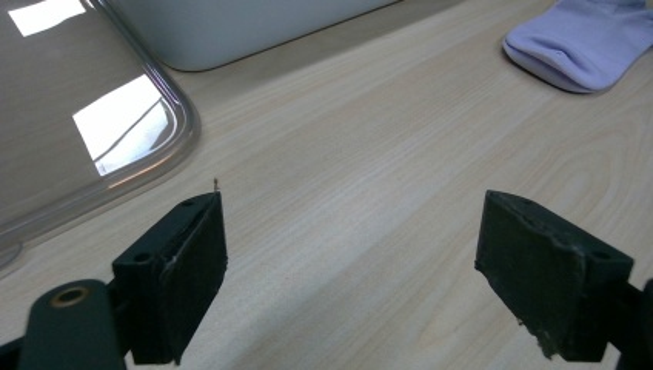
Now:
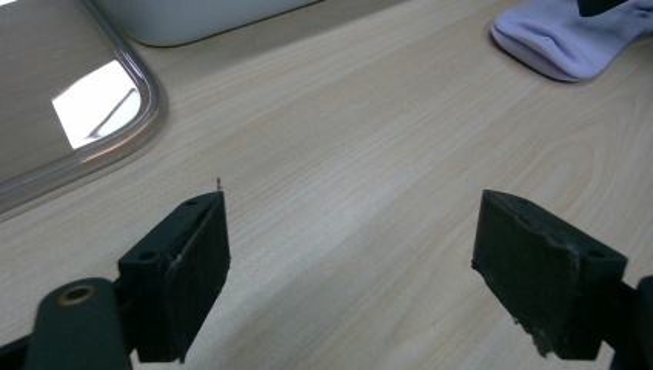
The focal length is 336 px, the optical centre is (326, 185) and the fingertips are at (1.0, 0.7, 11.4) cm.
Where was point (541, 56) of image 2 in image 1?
[553, 69]
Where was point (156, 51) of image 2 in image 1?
[188, 76]
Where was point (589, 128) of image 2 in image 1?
[604, 138]
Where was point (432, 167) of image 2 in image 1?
[450, 179]
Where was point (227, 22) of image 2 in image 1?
[252, 46]
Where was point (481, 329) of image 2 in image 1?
[503, 335]
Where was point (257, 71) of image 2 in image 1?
[282, 91]
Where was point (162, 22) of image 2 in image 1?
[194, 49]
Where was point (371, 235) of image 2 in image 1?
[394, 244]
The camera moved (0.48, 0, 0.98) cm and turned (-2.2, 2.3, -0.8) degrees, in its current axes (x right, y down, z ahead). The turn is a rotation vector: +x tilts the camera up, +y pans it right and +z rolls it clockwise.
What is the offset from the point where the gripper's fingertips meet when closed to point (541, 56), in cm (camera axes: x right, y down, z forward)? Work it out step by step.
Match in image 1: (553, 69)
Lens distortion: small
With the camera's turn undone = (553, 69) rotated by (2.2, -2.3, 0.8) degrees = (538, 61)
Parallax in y = 61 - 56 = 5 px, too small to triangulate
Depth by eye ≈ 23.8 cm
Right of the camera ≈ 15.4 cm
Down from the camera ≈ -9.3 cm
Offset = (right, down, depth) - fingertips = (15.4, -9.3, 23.8) - (1.0, 0.7, 11.4) = (14.4, -10.0, 12.4) cm
Is that point where the fingertips would close? no
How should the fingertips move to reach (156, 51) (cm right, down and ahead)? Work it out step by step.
Match in image 1: (188, 76)
Lens distortion: small
With the camera's turn undone = (188, 76) rotated by (2.2, -2.3, 0.8) degrees = (172, 57)
Parallax in x = 172 - 156 = 16 px
Pixels from centre = 172 - 326 = -154 px
Depth = (focal length × move right - pixels from centre × move ahead) / parallax = (336 × 0.48 - (-154) × 0.98) / 16 = (161.28 - (-150.92)) / 16 = 312.2 / 16 = 19.5 cm
Right of the camera = (x - centre x) × depth / focal length = (156 - 326) × 19.5 / 336 = -9.9 cm
Down from the camera = (y - centre y) × depth / focal length = (51 - 185) × 19.5 / 336 = -7.8 cm
Offset = (right, down, depth) - fingertips = (-9.9, -7.8, 19.5) - (1.0, 0.7, 11.4) = (-10.9, -8.5, 8.1) cm
Is that point where the fingertips would close? no
